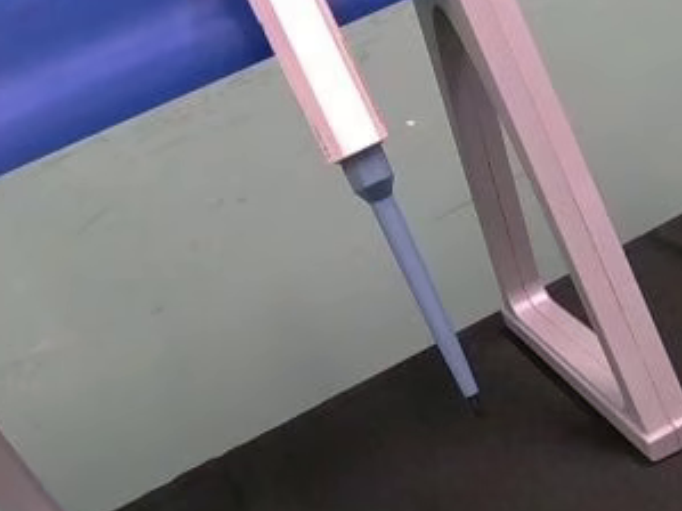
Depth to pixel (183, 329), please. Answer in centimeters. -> 80.4
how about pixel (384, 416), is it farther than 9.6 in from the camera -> Yep
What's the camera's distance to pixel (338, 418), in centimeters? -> 50.0
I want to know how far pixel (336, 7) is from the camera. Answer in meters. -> 0.357
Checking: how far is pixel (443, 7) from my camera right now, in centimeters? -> 38.1
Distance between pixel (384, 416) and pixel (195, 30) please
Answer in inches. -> 9.1
